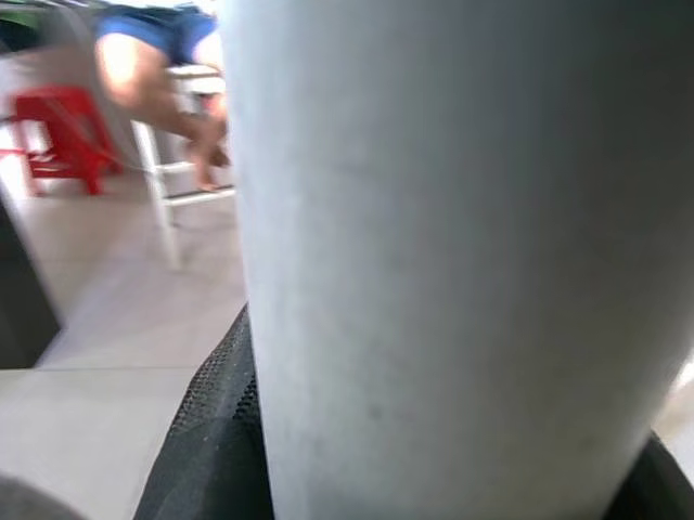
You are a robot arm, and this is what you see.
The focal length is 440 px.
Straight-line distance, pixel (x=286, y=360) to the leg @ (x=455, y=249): 25mm.
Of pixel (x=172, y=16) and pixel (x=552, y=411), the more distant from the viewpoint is pixel (x=172, y=16).
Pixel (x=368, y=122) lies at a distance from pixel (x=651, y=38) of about 24mm.
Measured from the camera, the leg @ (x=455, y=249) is 40mm away.
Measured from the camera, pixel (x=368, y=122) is 39mm away.
